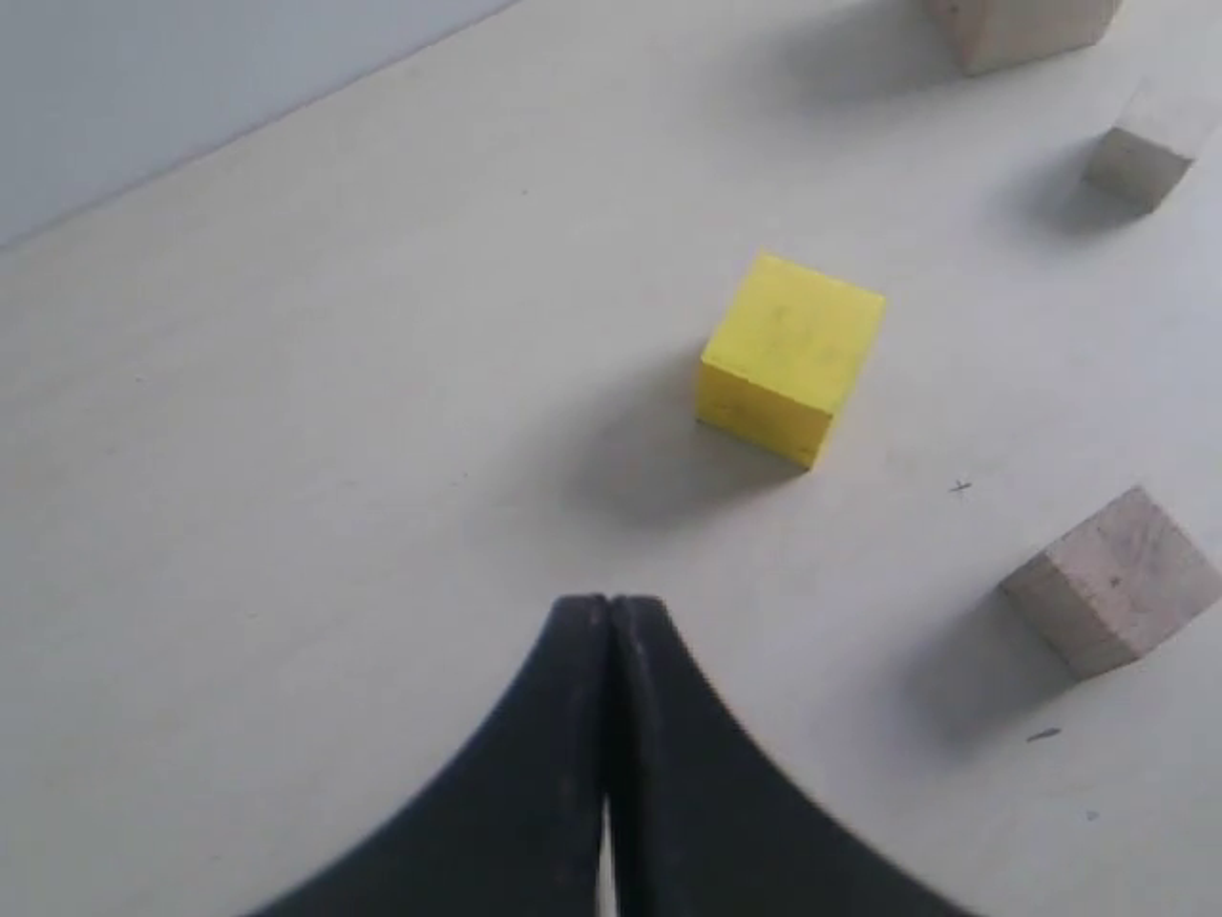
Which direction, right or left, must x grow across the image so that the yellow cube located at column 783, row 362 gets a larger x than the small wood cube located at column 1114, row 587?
left
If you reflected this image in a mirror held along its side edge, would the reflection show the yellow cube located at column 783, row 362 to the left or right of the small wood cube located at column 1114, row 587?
right
